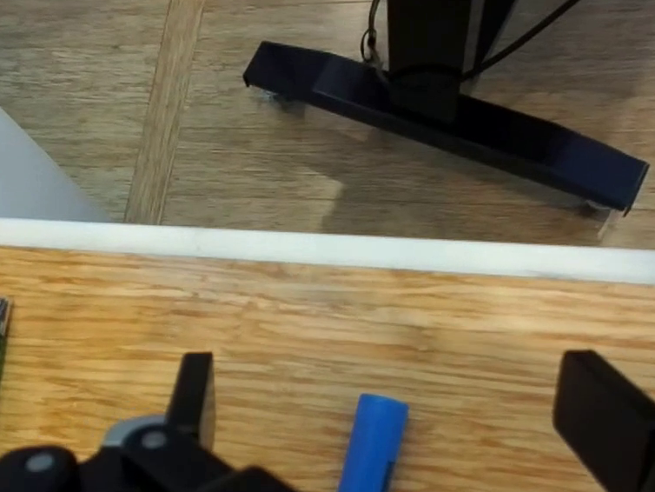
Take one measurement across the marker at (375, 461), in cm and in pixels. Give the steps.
Real span ≈ 1.7 cm
Edge pixels: (346, 455), (393, 466)
Span in pixels = √((393 - 346)² + (466 - 455)²) = 48 px
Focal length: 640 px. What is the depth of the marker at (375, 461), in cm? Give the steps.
Distance from the camera = focal length × real span / span in pixels = 640 × 1.7 / 48 = 22.7 cm
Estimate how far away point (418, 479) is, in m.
0.23
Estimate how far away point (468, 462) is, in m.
0.23
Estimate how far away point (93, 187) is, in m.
1.21
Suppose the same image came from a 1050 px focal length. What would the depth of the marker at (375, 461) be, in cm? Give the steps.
Distance from the camera = focal length × real span / span in pixels = 1050 × 1.7 / 48 = 37.2 cm
